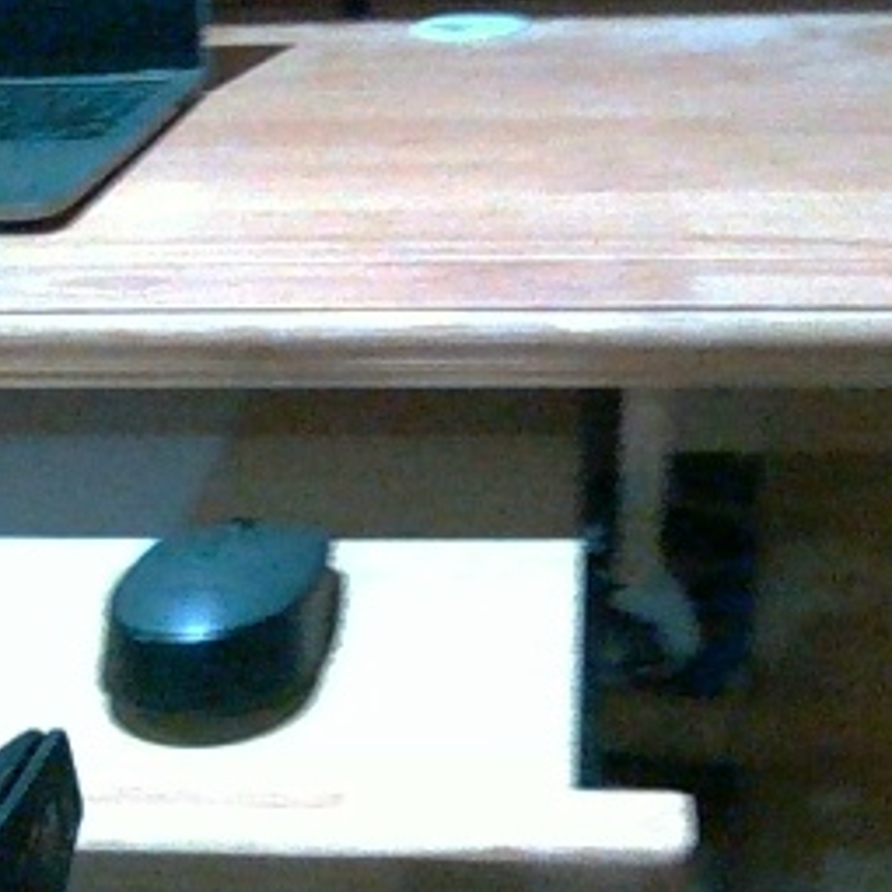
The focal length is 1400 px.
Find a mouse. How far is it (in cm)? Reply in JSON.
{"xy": [229, 610], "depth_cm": 36.6}
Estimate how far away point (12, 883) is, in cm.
9.0
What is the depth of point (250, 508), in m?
0.452
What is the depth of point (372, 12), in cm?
90.1
